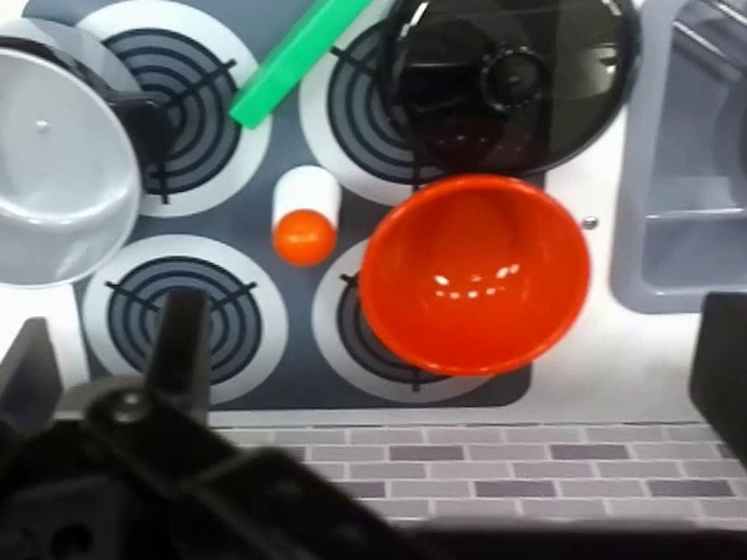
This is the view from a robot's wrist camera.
The depth of the pot at (7, 168) is nineteen inches.
The lid at (473, 40) sits seventeen inches from the camera.
The distance of the lid at (473, 40) from the red bowl at (473, 276) is about five inches.
The real width of the red bowl at (473, 276) is roughly four inches.
